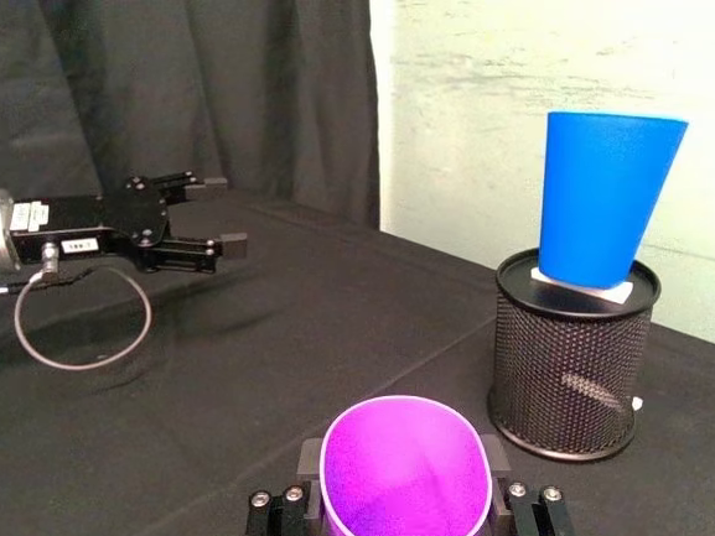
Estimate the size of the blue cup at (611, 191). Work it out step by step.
Actual span ≈ 8.1 cm
Opposite edges: (604, 287), (618, 116)
Span in the image = sqrt((618 - 604)^2 + (287 - 116)^2) = 172 px
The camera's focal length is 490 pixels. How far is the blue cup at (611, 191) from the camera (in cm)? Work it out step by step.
Depth = focal length * actual span / span in the image = 490 * 8.1 / 172 = 23.1 cm
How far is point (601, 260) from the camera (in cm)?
23.7
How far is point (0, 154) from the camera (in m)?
0.64
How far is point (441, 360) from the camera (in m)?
0.38
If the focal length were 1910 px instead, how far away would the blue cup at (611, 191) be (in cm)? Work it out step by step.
Depth = focal length * actual span / span in the image = 1910 * 8.1 / 172 = 89.9 cm
